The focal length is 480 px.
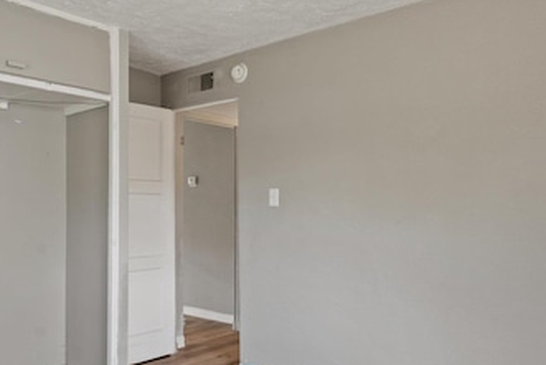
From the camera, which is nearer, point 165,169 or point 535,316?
point 535,316

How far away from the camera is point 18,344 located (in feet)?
10.7

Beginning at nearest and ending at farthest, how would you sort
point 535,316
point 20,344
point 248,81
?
point 535,316, point 20,344, point 248,81

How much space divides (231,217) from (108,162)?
103 inches

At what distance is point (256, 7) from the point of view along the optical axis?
123 inches

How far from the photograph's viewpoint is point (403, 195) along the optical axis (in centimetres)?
316

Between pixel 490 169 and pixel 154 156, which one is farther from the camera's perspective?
pixel 154 156

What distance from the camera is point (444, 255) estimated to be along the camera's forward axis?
118 inches

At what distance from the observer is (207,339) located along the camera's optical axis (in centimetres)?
483

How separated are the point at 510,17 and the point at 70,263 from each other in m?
3.29

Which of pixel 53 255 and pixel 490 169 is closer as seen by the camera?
pixel 490 169

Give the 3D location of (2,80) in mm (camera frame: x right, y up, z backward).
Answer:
(-1586, 597, -2696)

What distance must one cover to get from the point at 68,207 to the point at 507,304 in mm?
3003

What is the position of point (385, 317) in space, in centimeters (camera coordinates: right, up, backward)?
(70, -87, -316)

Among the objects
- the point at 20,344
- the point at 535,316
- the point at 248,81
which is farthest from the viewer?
the point at 248,81

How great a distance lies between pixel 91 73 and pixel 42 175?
92 cm

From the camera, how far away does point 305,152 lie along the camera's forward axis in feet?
11.7

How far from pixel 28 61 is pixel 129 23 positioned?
756 millimetres

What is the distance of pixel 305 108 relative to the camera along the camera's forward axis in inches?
142

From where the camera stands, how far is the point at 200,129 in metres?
5.99

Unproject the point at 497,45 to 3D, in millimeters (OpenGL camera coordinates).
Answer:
(1212, 744, -2911)

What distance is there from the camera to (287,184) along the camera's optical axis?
11.9ft

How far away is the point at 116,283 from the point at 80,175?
34.9 inches
